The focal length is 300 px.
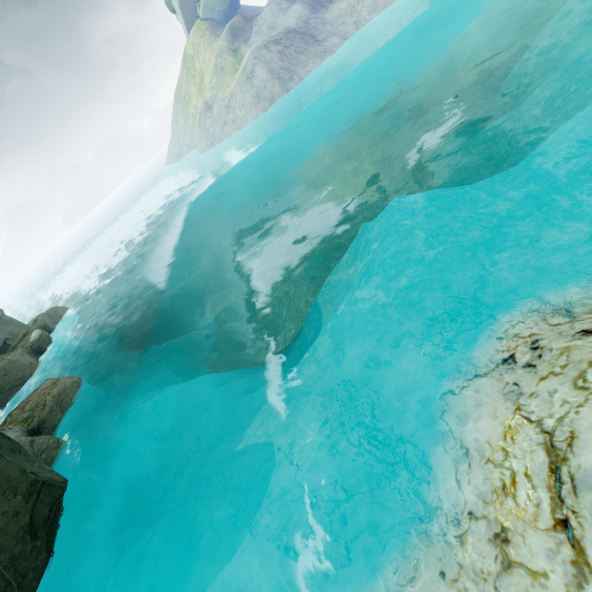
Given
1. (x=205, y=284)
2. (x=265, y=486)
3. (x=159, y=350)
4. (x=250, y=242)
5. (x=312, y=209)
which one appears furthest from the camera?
(x=205, y=284)

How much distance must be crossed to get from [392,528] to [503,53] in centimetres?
2578

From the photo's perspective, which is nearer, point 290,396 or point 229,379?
point 290,396

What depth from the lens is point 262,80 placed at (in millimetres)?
29781

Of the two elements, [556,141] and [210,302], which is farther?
[210,302]

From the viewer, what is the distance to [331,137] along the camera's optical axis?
81.9 feet

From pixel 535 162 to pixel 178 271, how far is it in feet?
111

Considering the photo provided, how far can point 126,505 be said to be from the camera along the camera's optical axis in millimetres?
7152

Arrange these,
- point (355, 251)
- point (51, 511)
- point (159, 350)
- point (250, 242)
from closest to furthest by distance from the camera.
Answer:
point (51, 511), point (355, 251), point (159, 350), point (250, 242)

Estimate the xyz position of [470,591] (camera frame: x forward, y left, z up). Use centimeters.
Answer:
(253, -149, -253)

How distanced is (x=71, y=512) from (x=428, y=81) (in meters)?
29.0

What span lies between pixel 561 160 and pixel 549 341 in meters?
4.33

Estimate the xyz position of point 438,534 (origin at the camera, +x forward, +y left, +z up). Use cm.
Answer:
(301, -145, -242)

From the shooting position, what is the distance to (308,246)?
74.2ft

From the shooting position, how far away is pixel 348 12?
3005cm

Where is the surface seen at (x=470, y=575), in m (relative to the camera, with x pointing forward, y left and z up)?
(2.60, -1.53, -2.46)

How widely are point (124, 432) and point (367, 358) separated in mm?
8471

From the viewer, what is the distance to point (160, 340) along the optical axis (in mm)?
24938

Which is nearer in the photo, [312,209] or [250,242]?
[312,209]

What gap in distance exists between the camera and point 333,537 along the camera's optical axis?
3723 millimetres

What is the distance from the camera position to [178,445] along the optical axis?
756 centimetres

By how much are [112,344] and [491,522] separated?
81.8ft

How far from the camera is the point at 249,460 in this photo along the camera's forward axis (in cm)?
579
